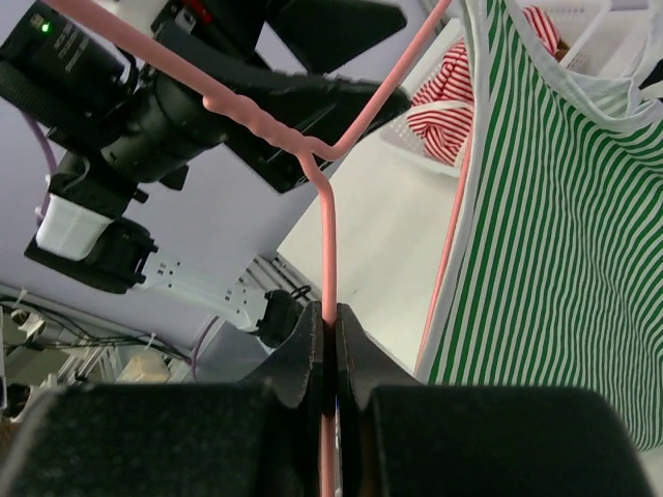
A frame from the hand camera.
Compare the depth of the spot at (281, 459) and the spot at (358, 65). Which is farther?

the spot at (358, 65)

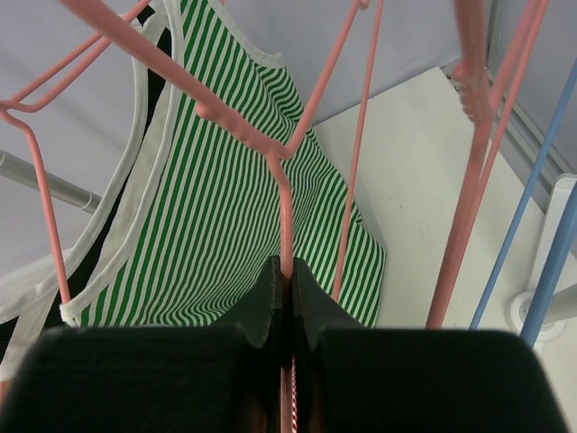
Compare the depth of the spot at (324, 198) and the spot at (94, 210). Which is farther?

the spot at (324, 198)

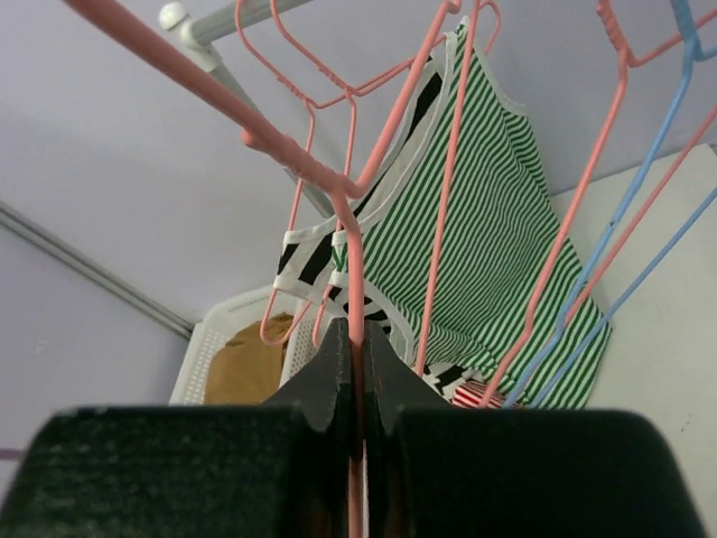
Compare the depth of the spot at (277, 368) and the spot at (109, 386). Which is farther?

the spot at (109, 386)

